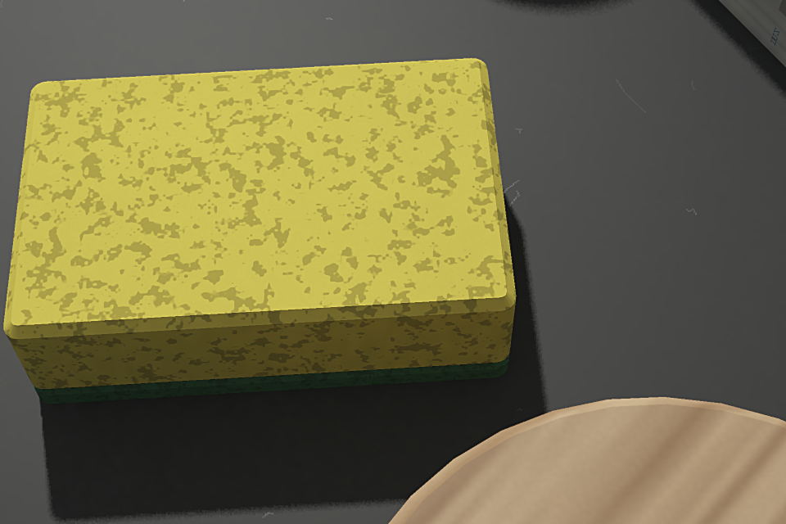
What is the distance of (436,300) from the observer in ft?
0.88

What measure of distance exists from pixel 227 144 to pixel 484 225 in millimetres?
59

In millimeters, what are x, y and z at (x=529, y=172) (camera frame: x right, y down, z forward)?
(33, -22, 324)

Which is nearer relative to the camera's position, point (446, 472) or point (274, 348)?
point (446, 472)

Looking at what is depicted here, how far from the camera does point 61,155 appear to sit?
0.948 ft

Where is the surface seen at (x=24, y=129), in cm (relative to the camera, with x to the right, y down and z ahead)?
(-9.2, -3.3, 33.4)

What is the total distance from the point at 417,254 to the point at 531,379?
0.138 ft

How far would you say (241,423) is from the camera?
28.9cm

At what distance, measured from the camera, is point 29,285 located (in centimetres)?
27.1

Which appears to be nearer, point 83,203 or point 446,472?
point 446,472

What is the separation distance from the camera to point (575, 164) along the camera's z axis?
1.066ft

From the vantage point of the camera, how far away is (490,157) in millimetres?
287

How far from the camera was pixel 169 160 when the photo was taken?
288mm

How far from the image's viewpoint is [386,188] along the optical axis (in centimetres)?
28.3

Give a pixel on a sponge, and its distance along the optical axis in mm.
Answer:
(260, 232), 277 mm

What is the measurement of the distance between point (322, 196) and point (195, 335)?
0.132 feet

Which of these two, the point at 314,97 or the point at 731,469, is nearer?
the point at 731,469
